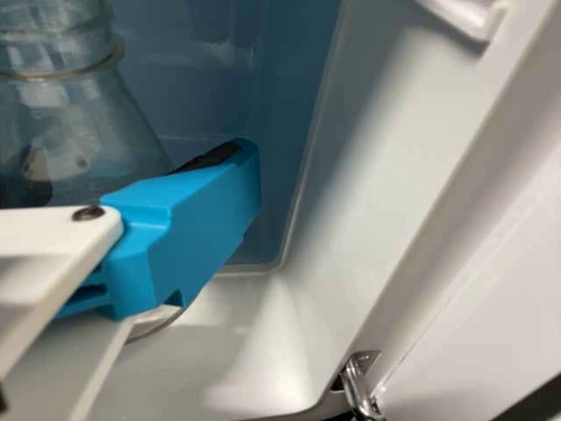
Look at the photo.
Operator: Distance of the spot at pixel (452, 229) from the lens in mm? No need to be exact. Number only.
Robot: 100
Operator: how far away is the spot at pixel (461, 315) from the spot at pixel (507, 264)
[mm] No need to be exact. Number only.
Robot: 22
Operator: I need the actual distance from the spot at pixel (273, 371) to the spot at pixel (496, 30), not the on-screen one. [mm] No need to be exact. Number only.
Robot: 158
